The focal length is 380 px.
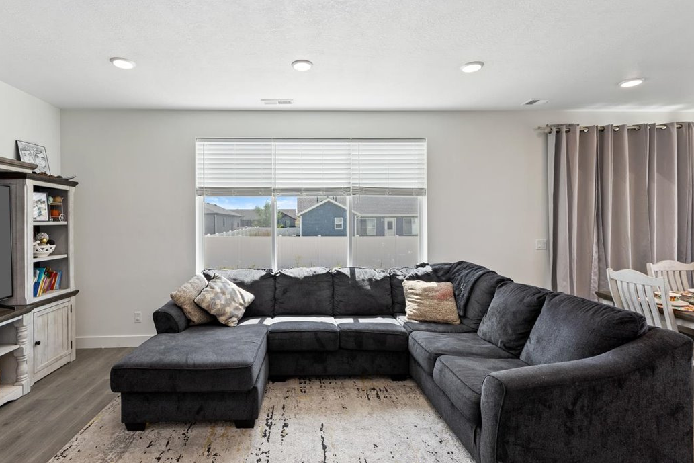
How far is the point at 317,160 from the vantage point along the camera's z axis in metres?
4.23

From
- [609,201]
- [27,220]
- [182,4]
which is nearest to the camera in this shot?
[182,4]

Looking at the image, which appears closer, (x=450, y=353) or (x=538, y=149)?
(x=450, y=353)

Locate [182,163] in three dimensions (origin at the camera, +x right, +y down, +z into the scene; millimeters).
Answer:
(-1810, -744, 4041)

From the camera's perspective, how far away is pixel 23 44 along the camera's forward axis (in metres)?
2.47

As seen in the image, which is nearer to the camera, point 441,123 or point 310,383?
point 310,383

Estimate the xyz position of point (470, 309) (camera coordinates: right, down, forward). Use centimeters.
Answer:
(105, 67, 331)

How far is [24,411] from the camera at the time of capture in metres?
2.57

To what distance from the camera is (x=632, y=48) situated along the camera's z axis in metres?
2.83

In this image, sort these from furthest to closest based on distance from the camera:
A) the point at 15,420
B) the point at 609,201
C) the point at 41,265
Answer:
1. the point at 609,201
2. the point at 41,265
3. the point at 15,420

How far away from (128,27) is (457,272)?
3.28m

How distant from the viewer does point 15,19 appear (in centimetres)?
215

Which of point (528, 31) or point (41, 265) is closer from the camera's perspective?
point (528, 31)

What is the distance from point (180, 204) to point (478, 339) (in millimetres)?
3228

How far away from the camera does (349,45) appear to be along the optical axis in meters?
2.62

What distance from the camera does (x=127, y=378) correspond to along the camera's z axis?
2.25 m

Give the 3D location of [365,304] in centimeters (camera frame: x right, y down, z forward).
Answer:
(17, 71, 369)

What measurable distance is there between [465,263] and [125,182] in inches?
144

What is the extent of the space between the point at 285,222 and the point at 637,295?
3.15m

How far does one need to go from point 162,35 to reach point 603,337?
3112 mm

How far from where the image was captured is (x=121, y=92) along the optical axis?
3.39 m

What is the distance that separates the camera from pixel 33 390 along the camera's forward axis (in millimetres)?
2895

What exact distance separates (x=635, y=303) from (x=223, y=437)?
301 centimetres
